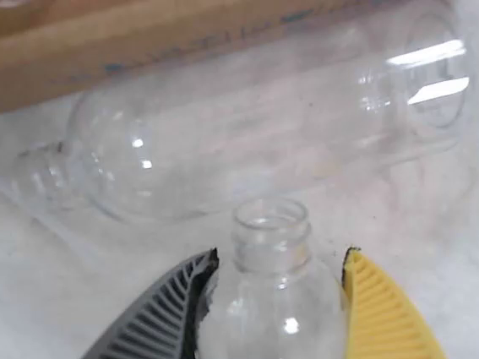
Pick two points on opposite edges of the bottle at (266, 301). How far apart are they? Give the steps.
True span ≈ 5.2 cm
Opposite edges: (200, 300), (347, 304)
Span in the image = sqrt((347 - 200)^2 + (304 - 300)^2) = 147 px
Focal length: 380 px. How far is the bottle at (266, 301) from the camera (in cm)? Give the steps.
Distance from the camera = focal length * true span / span in the image = 380 * 5.2 / 147 = 13.4 cm
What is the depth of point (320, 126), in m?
0.135
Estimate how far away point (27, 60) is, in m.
0.080
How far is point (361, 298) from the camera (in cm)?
13.2
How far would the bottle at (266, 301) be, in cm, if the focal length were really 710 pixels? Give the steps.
Distance from the camera = focal length * true span / span in the image = 710 * 5.2 / 147 = 25.1 cm
